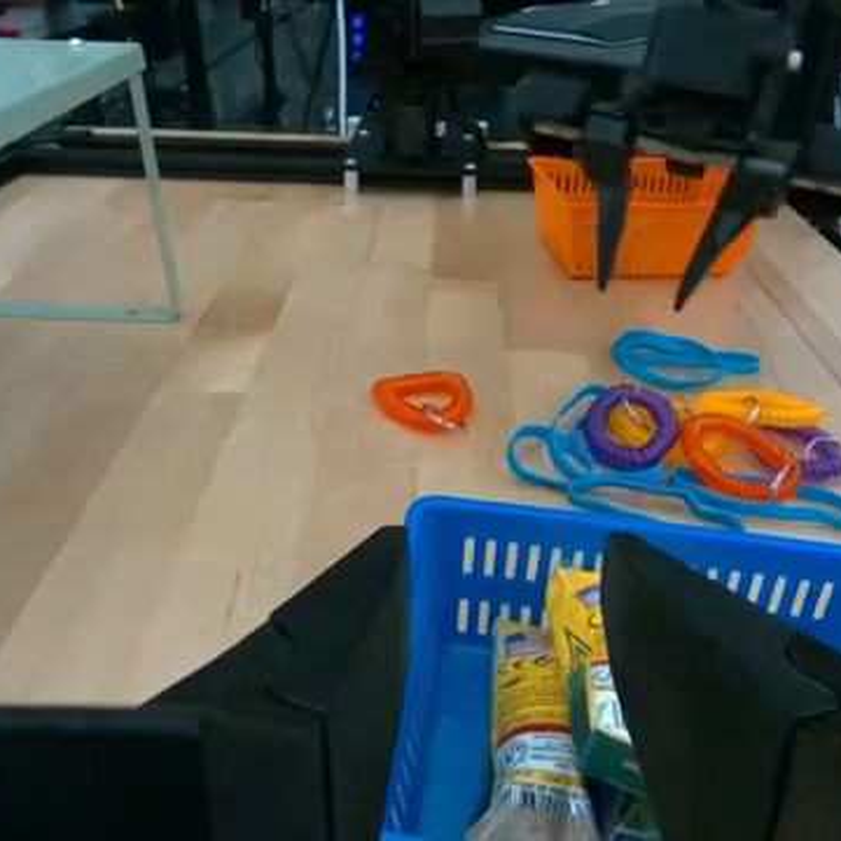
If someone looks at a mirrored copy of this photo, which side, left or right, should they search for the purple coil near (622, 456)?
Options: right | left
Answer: left
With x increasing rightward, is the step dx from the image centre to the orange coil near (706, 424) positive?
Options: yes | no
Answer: yes
